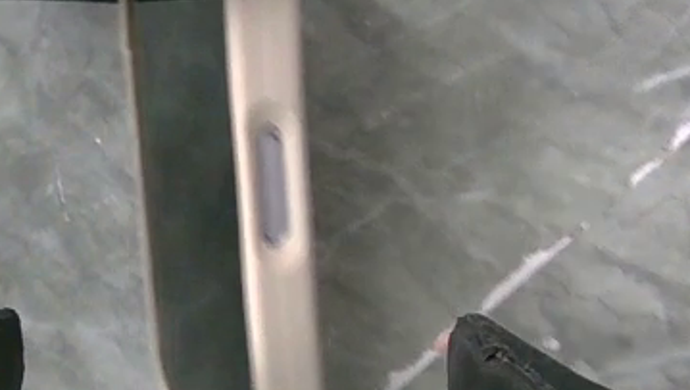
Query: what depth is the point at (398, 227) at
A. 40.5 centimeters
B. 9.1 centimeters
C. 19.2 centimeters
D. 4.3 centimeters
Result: C
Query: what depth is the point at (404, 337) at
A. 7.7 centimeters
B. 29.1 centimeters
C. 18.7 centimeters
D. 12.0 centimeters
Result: C
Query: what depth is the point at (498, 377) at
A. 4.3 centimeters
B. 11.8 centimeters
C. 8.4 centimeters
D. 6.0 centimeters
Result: B
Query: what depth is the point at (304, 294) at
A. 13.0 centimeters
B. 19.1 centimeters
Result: A
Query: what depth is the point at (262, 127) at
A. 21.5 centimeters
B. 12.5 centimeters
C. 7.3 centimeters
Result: B
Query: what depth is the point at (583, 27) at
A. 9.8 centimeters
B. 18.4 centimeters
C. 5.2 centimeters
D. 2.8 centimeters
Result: B
